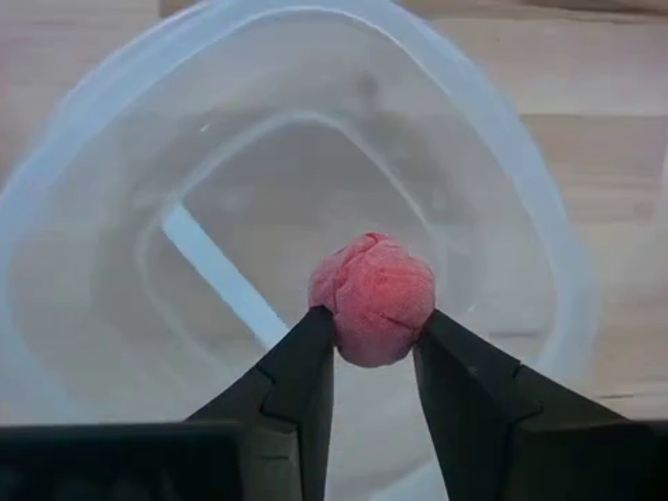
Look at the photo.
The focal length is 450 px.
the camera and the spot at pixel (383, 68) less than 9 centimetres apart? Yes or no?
No
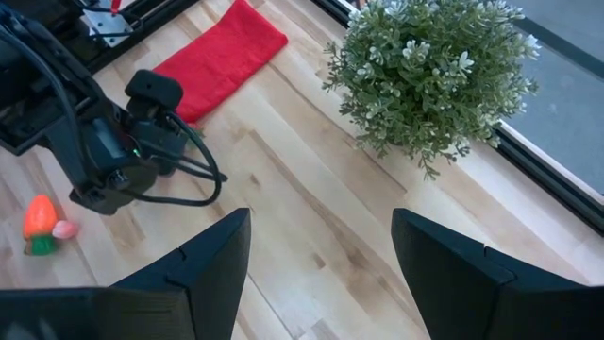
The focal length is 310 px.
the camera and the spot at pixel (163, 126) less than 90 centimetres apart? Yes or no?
Yes
